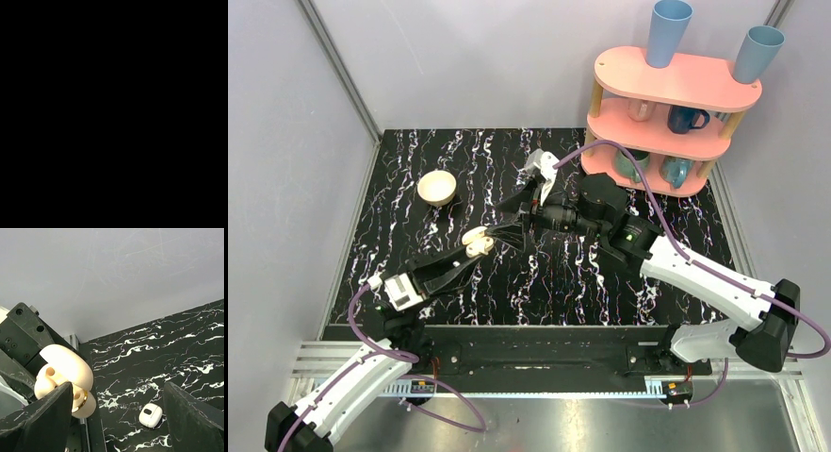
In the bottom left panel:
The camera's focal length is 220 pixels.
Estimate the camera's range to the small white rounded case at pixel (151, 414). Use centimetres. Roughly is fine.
The depth is 50 cm.
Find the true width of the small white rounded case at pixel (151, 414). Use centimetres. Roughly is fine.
5 cm, roughly.
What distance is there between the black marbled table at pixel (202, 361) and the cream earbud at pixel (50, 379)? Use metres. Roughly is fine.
Somewhere around 0.50 m.
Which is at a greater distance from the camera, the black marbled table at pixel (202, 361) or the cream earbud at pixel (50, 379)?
The black marbled table is further away.
